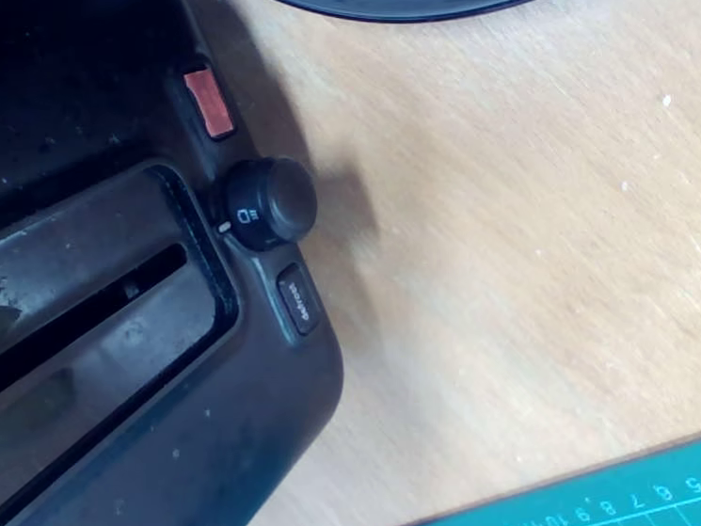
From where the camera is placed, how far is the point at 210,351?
10.03 inches

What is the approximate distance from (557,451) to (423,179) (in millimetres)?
149

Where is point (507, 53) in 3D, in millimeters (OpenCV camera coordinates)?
(61, -81, 274)

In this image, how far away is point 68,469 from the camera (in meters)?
0.201

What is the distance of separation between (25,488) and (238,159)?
148 millimetres

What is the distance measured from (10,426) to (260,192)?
121mm

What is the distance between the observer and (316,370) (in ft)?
1.020

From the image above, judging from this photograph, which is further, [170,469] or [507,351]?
[507,351]

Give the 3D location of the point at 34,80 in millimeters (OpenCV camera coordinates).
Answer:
(-96, -55, 212)

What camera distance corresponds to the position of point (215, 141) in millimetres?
273

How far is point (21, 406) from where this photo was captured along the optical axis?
19.2 cm

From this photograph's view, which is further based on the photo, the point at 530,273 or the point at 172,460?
the point at 530,273

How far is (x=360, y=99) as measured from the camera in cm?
31.3

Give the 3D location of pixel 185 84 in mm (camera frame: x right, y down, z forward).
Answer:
(-62, -68, 264)

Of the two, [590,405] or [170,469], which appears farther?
[590,405]

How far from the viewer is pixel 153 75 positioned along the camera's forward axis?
9.98 inches

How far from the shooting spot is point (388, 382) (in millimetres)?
376

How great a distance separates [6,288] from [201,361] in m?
0.077

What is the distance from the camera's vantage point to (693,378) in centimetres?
29.3

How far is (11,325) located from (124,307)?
0.129 ft

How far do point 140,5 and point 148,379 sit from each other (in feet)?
0.443
